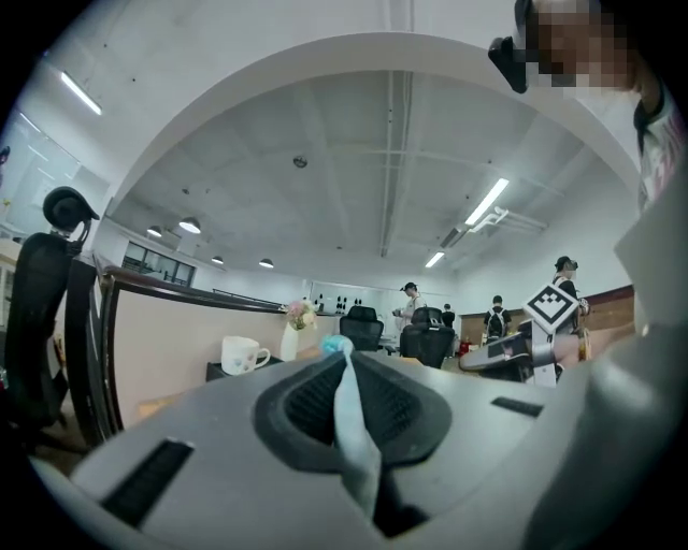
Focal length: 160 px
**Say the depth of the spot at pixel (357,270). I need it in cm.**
The depth is 591 cm.

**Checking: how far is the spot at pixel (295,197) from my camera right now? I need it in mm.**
It's 3700 mm away.

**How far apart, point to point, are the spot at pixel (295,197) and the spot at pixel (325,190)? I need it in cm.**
Approximately 84 cm.

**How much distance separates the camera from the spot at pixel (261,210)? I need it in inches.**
Estimated at 164 in.

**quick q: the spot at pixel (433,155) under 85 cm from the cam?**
no

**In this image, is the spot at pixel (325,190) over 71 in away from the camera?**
yes

